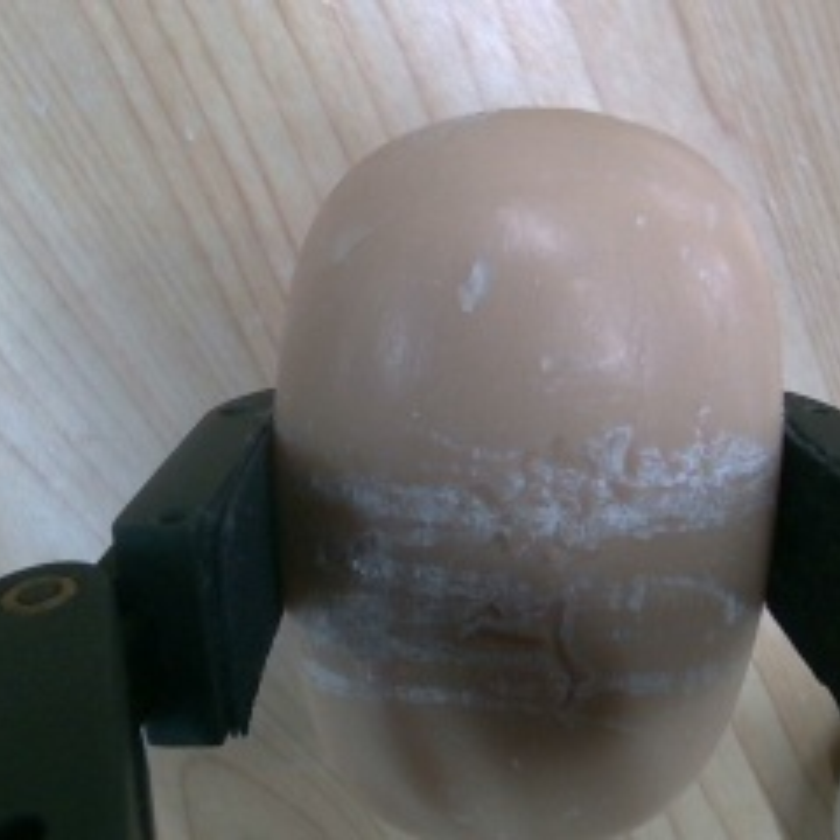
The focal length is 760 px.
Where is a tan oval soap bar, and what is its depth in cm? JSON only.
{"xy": [530, 397], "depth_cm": 6.7}
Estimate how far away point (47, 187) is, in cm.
11.1
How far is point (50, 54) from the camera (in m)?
0.11
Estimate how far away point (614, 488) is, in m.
0.07
